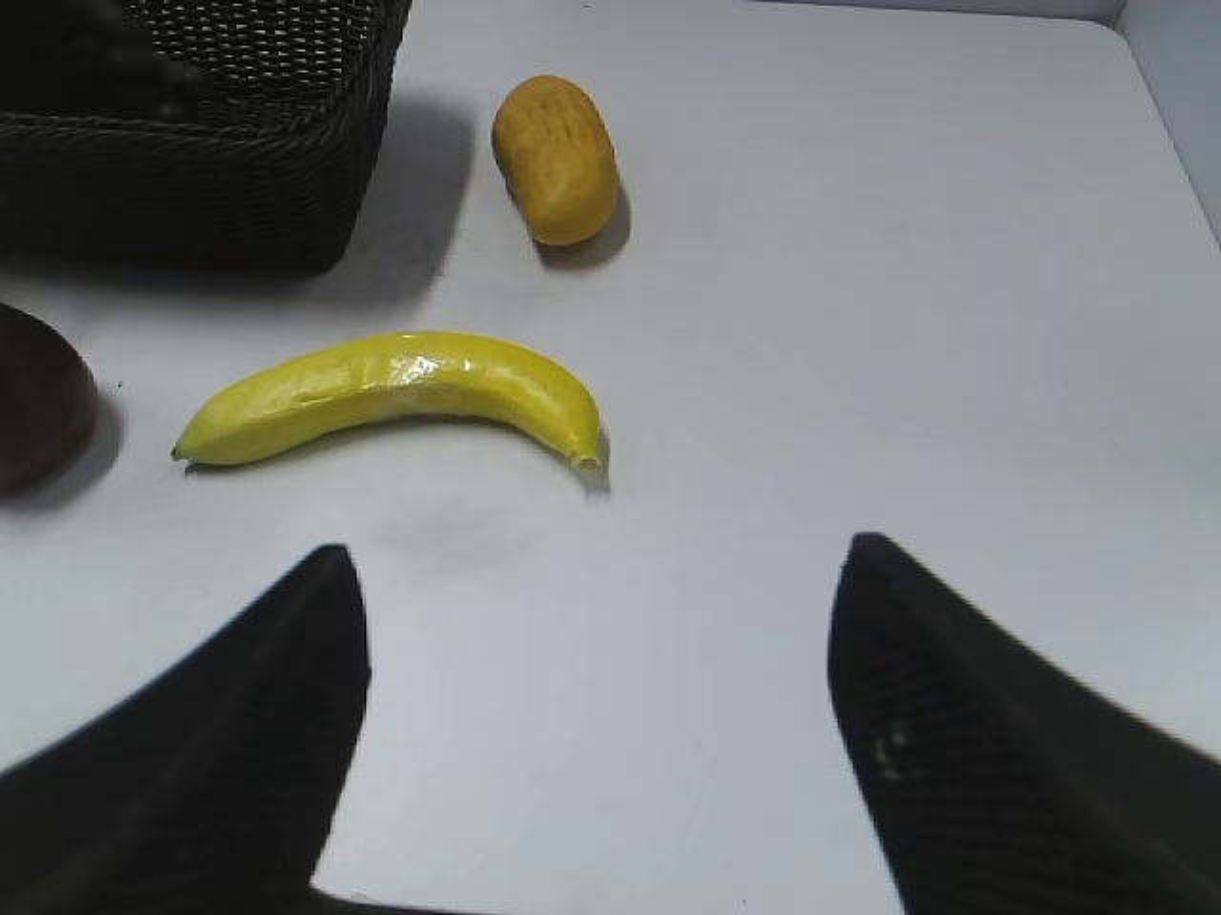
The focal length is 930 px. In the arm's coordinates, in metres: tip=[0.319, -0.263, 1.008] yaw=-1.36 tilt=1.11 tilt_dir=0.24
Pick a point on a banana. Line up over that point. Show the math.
Banana: pixel (392, 395)
Where the gripper would land: below the image
Error right in the image ≈ -0.101 m
Error up in the image ≈ 0.220 m
Image right, in the arm's axes = (cos(yaw), sin(yaw)) = (cos(-1.36), sin(-1.36)) = (0.209, -0.978)
Image up, in the arm's axes = (-sin(yaw), cos(yaw)) = (0.978, 0.209)
Move = error right × image right + error up × image up = -0.101 × (0.209, -0.978) + 0.220 × (0.978, 0.209) = (0.194, 0.145) m
Goal = tip + move = (0.319, -0.263) + (0.194, 0.145) = (0.513, -0.118) m
Distance to move = √(0.194² + 0.145²) = 0.242 m
Lined up before the move (within 0.02 m)? 0.242 ≥ 0.02, so no
